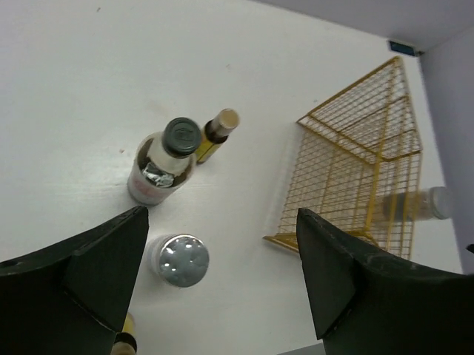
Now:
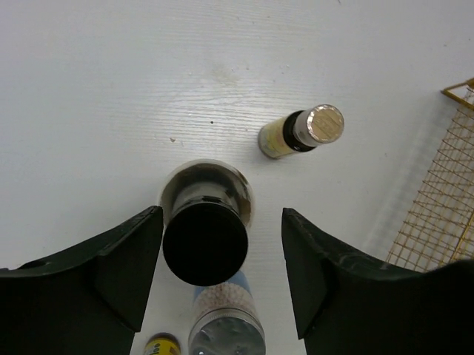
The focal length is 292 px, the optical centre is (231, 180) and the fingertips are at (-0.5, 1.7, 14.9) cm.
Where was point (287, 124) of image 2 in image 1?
[207, 128]
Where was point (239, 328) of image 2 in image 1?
[191, 244]
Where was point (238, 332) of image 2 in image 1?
[190, 246]
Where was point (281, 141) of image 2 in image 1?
[205, 139]
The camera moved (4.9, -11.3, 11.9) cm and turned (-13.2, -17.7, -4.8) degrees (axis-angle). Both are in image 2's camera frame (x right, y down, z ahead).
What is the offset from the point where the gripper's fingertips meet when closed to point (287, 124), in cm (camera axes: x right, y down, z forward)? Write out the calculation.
Match in image 1: (207, 128)
Lens distortion: small
With the camera's turn undone = (207, 128) rotated by (13.2, 17.7, 4.8) degrees = (308, 53)
Parallax in y = 53 - 124 = -71 px
Pixels from centre = 53 - 180 = -127 px
Depth = (focal length × move down - pixels from centre × move ahead) / parallax = (292 × (-11.3) - (-127) × 11.9) / (-71) = (-3299.6 - (-1511.3)) / (-71) = -1788.3 / (-71) = 25.2 cm
Right of the camera = (x - centre x) × depth / focal length = (287 - 231) × 25.2 / 292 = 4.8 cm
Down from the camera = (y - centre y) × depth / focal length = (124 - 180) × 25.2 / 292 = -4.8 cm
From the fingertips = (right, down, depth) - fingertips = (4.8, -4.8, 25.2) - (-0.5, 1.7, 14.9) = (5.3, -6.5, 10.3) cm
Is that point where the fingertips would close? no
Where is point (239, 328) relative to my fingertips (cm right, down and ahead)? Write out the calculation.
Match in image 1: (191, 244)
Lens distortion: small
With the camera's turn undone = (191, 244) rotated by (13.2, 17.7, 4.8) degrees = (280, 176)
Parallax in y = 176 - 328 = -152 px
Pixels from centre = 176 - 180 = -4 px
Depth = (focal length × move down - pixels from centre × move ahead) / parallax = (292 × (-11.3) - (-4) × 11.9) / (-152) = (-3299.6 - (-47.6)) / (-152) = -3252 / (-152) = 21.4 cm
Right of the camera ≈ 0.6 cm
Down from the camera ≈ 11.0 cm
From the fingertips = (right, down, depth) - fingertips = (0.6, 11.0, 21.4) - (-0.5, 1.7, 14.9) = (1.1, 9.3, 6.5) cm
Is that point where the fingertips would close? no
